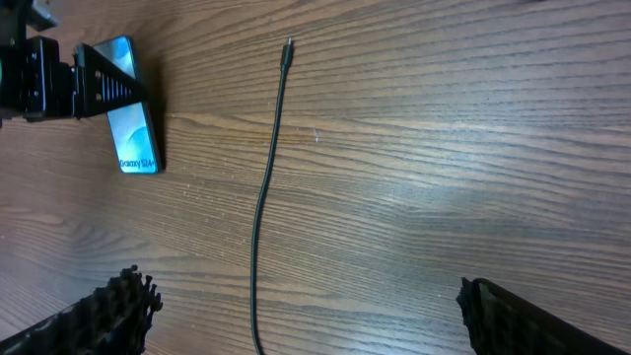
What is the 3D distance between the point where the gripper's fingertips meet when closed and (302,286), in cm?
22.8

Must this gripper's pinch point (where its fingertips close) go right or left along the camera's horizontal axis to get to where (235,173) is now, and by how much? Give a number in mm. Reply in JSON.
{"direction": "left", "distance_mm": 84}

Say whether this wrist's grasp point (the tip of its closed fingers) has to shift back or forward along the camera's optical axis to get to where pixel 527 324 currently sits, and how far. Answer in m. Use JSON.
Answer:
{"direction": "back", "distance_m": 0.026}

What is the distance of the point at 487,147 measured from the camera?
0.815ft

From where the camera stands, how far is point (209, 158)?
36.3 cm

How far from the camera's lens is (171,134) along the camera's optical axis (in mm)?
389

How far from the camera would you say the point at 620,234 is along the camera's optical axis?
0.705ft

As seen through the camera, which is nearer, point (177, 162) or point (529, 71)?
point (529, 71)

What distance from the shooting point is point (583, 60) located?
0.739 ft

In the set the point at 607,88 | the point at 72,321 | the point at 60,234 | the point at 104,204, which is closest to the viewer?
the point at 72,321

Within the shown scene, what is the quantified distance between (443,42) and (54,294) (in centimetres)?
62.0

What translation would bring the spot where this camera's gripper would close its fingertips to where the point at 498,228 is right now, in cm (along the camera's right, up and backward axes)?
(14.3, -0.5, -15.0)

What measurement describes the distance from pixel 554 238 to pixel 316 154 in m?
0.199

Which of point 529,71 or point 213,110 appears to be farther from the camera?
point 213,110

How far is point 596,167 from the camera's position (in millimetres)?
221

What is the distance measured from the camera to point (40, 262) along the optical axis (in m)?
0.501

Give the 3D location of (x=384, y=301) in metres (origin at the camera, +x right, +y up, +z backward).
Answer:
(0.063, -0.110, -0.279)

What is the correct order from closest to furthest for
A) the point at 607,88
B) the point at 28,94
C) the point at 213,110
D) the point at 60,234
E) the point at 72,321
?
the point at 72,321
the point at 607,88
the point at 28,94
the point at 213,110
the point at 60,234

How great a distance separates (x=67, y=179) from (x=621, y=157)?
637 millimetres

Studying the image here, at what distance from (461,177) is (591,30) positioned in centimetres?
13.4

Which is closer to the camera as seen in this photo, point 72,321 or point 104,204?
point 72,321

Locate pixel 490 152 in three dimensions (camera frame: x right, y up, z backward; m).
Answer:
(0.139, 0.018, -0.248)

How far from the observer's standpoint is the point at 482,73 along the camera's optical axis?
0.251 m

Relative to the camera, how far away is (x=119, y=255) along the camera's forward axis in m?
0.423

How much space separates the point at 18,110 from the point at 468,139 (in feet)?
1.277

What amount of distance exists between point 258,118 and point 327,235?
0.460ft

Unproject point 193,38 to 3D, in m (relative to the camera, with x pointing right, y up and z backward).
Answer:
(-0.141, 0.163, -0.379)
